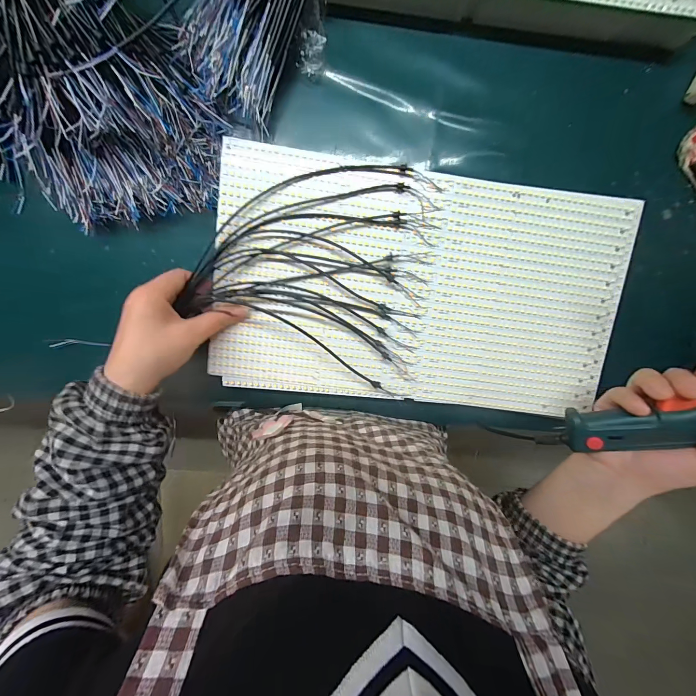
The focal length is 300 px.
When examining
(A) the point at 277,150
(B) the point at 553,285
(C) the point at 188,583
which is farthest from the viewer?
(B) the point at 553,285

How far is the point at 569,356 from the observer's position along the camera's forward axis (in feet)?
1.11

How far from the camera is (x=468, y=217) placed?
12.27 inches

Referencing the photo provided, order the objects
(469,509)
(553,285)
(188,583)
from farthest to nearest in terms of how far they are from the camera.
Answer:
(553,285)
(469,509)
(188,583)

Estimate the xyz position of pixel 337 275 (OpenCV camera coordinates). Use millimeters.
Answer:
(-11, -76, 316)

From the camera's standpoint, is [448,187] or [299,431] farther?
[448,187]

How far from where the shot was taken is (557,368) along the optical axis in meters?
0.34

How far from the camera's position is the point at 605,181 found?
0.33 metres

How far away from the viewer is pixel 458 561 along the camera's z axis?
0.19 metres

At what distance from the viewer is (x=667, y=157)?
12.97 inches

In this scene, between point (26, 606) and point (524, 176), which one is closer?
point (26, 606)

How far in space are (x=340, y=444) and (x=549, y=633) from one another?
16.2 centimetres

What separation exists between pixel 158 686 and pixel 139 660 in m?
0.01

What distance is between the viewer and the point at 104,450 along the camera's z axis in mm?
253

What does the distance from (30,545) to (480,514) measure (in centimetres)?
35.3

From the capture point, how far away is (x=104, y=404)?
0.24 metres

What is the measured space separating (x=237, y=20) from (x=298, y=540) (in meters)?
0.40

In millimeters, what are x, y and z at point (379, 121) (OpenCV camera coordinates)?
(33, -236, 317)

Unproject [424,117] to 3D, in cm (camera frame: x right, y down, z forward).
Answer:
(7.8, -23.7, 31.3)

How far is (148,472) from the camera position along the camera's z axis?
0.936 feet

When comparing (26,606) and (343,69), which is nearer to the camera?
(26,606)

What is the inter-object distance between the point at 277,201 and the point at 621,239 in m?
0.36

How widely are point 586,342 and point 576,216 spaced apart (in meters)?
0.14
